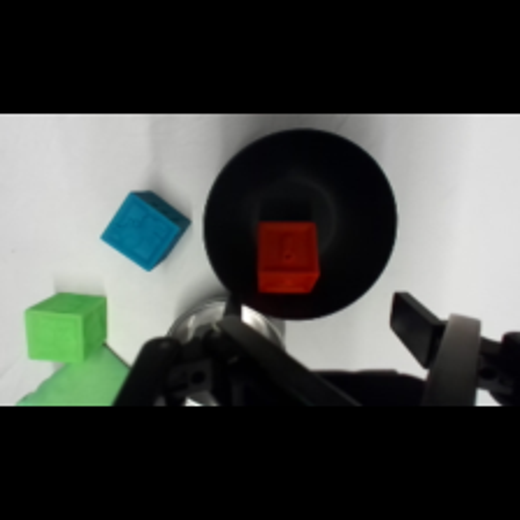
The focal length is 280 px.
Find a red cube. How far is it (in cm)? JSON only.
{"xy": [286, 258], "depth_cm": 25.8}
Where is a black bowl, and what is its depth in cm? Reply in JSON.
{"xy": [349, 186], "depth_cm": 28.2}
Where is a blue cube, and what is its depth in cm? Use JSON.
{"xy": [145, 230], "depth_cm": 26.4}
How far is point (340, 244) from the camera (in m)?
0.31
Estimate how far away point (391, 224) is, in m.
0.26
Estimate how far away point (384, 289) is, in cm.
32.9
